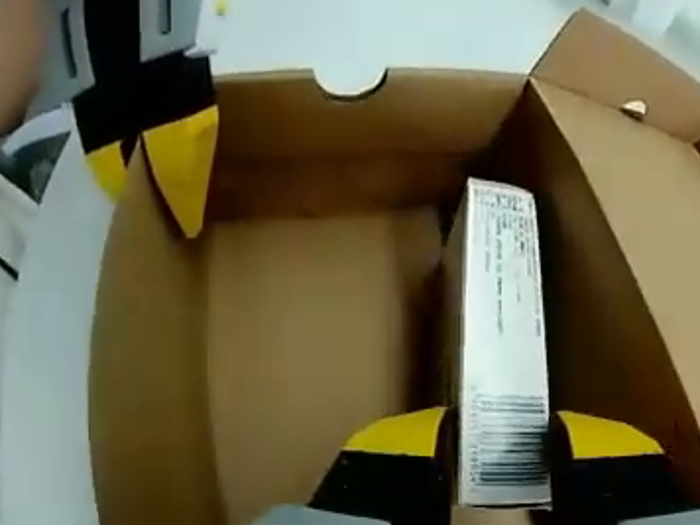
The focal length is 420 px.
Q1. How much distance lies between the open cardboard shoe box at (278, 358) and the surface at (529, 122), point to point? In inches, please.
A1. 5.9

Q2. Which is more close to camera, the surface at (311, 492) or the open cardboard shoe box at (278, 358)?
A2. surface at (311, 492)

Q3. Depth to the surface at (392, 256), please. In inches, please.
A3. 8.2

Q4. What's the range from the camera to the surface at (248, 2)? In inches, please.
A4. 13.9

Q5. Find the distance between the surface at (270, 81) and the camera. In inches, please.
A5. 5.7

